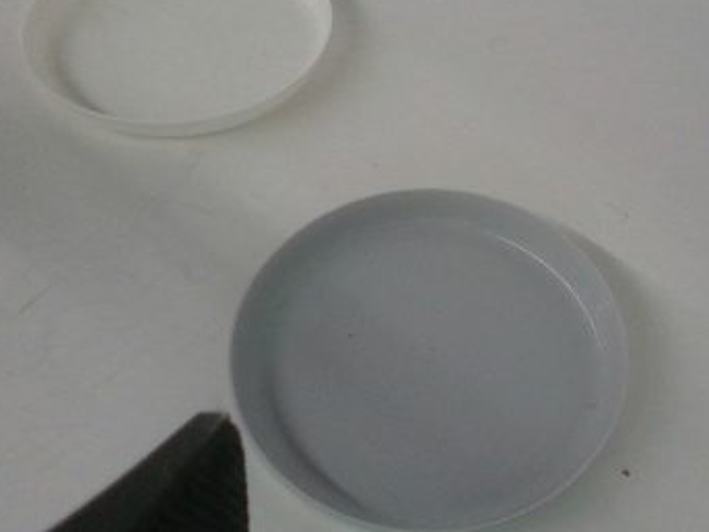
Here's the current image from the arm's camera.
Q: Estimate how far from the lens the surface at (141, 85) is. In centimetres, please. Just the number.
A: 56.9
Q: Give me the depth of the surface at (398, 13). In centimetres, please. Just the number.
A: 60.2
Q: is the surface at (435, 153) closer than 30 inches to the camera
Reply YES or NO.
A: YES.
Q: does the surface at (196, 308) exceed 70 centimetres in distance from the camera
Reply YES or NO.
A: NO.
